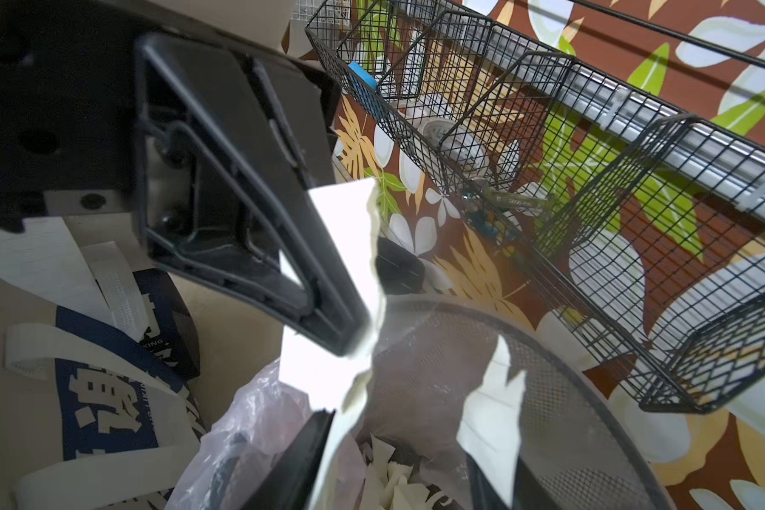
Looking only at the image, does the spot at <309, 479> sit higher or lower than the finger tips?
Lower.
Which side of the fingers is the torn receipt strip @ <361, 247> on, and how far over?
10 mm left.
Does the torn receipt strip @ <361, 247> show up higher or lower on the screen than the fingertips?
Higher.
